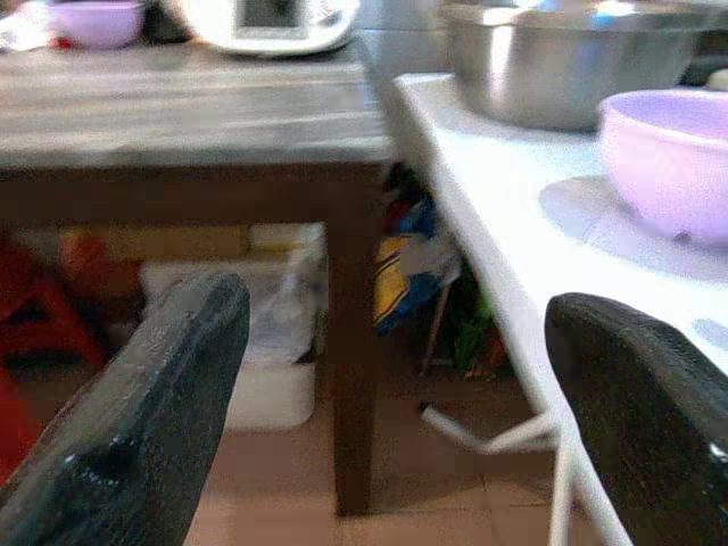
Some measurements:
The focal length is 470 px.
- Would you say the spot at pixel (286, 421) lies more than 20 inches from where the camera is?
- yep
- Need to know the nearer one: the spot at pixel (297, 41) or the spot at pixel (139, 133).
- the spot at pixel (139, 133)
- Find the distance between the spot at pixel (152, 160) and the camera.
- 15.6 inches
